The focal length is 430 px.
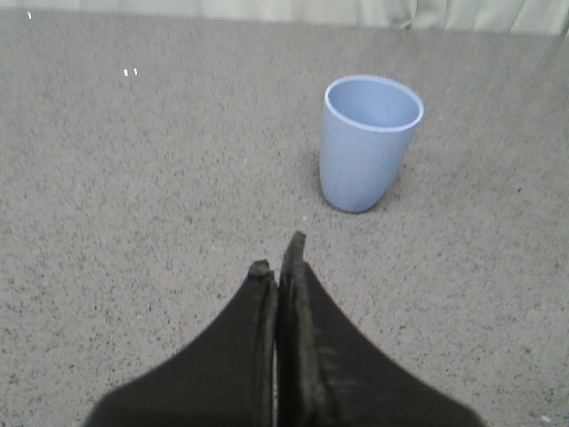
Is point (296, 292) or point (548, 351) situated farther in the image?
point (548, 351)

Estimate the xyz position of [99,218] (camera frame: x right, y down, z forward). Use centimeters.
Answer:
(-15.9, 2.1, 37.4)

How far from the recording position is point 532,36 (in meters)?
0.738

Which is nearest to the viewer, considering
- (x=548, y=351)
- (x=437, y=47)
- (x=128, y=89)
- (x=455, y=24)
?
(x=548, y=351)

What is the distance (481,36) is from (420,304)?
55.8cm

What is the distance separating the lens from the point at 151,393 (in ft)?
0.200

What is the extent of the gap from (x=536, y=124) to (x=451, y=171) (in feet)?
0.549

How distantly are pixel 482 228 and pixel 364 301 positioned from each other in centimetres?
14.6

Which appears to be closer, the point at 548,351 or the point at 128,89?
the point at 548,351

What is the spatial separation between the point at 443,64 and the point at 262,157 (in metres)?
0.347

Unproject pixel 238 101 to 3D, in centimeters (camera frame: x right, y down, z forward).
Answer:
(-5.6, -11.0, 52.2)

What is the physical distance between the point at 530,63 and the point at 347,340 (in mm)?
715

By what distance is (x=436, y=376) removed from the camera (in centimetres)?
29.9

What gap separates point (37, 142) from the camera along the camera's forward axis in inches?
17.24

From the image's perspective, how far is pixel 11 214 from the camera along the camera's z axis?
0.369 m

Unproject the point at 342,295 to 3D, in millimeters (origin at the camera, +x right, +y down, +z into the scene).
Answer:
(45, 79, 339)

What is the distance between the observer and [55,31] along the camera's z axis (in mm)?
609

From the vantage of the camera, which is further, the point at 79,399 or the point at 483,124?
the point at 483,124

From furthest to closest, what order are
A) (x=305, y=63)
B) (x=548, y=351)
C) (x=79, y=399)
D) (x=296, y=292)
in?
(x=305, y=63)
(x=548, y=351)
(x=79, y=399)
(x=296, y=292)

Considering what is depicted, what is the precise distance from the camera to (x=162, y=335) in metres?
0.304

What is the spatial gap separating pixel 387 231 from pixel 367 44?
1.233ft

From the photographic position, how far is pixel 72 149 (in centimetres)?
43.5

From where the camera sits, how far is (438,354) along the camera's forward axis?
310 mm
